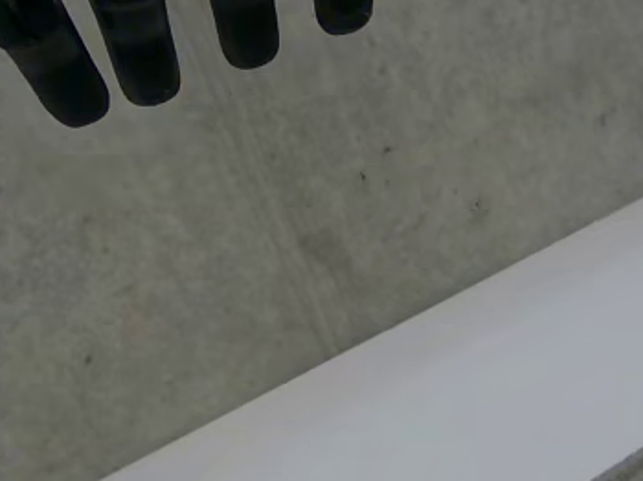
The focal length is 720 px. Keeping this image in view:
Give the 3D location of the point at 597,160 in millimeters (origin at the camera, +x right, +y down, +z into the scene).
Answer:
(321, -92, 829)

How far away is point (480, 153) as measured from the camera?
2.544 feet

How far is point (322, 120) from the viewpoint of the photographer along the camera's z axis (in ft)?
2.352

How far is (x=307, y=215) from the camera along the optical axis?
70.6 cm

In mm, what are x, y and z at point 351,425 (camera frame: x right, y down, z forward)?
(21, 129, 492)

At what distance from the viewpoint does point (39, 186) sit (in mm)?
627

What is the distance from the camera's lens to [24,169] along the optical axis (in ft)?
2.047

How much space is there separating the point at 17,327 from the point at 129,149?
7.08 inches

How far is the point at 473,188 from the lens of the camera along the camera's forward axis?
0.770 m

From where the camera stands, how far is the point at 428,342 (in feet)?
2.010

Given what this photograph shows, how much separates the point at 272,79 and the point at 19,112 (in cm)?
22.4

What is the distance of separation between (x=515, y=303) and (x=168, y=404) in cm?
32.3

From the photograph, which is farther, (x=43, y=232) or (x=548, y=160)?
(x=548, y=160)

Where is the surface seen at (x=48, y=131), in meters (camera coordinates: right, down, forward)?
(-0.229, -0.091, 0.632)

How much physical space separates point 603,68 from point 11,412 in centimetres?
71.8

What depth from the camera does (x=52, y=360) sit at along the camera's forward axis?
0.620 meters

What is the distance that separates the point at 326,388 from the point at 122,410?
0.184 meters

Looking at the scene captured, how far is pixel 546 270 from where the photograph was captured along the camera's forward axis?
0.695 m

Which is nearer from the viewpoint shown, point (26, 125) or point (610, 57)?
point (26, 125)

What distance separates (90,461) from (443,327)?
332mm
